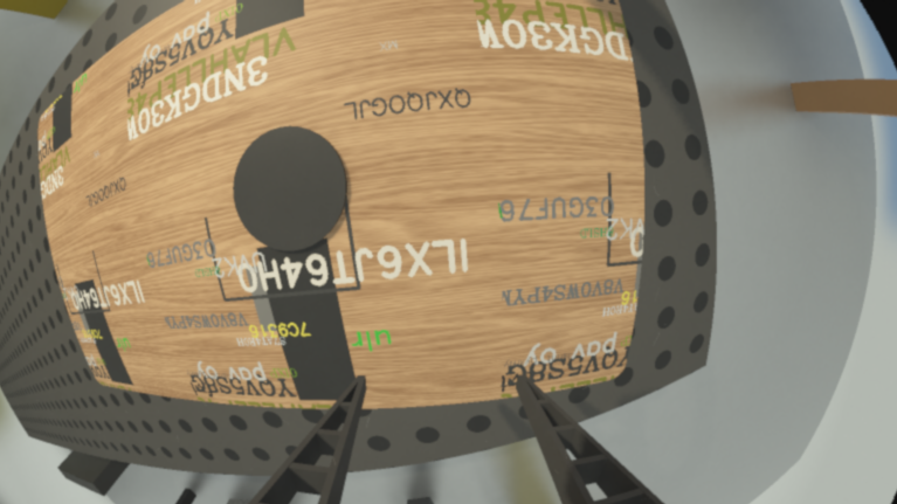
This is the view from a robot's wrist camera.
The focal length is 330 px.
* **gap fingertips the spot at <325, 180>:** 6.1 inches
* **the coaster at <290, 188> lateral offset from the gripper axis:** 3.9 inches to the left
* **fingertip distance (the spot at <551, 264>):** 5.6 inches
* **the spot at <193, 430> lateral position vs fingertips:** 11.3 inches to the left
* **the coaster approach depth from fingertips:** 4.2 inches
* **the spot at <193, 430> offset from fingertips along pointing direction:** 5.1 inches
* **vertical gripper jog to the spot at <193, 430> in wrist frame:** 7.2 inches down
